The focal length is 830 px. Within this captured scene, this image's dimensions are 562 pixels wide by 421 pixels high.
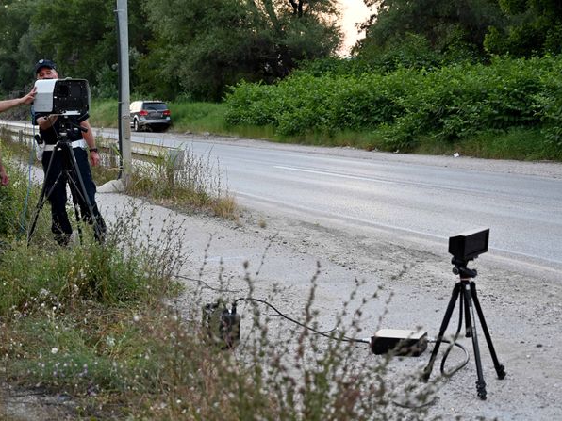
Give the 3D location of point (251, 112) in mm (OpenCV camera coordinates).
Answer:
(-1348, -4449, 37659)

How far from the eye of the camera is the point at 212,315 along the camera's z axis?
14.5ft

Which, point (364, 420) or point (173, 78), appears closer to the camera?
point (364, 420)

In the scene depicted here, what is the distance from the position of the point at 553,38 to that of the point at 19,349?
2833cm

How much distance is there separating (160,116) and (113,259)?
1605 inches

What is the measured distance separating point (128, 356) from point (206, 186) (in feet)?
26.9

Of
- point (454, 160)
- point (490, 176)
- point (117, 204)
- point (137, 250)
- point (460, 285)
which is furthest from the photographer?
point (454, 160)

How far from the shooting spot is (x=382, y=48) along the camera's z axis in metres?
44.3

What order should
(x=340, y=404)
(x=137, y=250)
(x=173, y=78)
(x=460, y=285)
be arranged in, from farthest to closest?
(x=173, y=78) > (x=137, y=250) > (x=460, y=285) > (x=340, y=404)

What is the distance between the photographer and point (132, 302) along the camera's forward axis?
5.96m

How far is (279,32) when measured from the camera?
48313 millimetres

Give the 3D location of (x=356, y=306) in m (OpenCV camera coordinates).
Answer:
(0.59, 0.75, 6.50)

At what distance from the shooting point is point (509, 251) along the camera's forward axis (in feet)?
29.7

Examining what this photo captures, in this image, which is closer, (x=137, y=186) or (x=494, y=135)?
(x=137, y=186)

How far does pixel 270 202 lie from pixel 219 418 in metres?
10.8

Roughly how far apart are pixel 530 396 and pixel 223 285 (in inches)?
125

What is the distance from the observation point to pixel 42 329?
17.6 feet

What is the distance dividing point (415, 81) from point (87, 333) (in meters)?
22.9

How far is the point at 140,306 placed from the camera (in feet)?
18.9

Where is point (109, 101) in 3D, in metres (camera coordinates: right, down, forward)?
(-12.68, -8.10, 61.53)

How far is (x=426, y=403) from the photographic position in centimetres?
393

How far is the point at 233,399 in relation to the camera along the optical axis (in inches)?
118

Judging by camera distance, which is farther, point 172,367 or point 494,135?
point 494,135
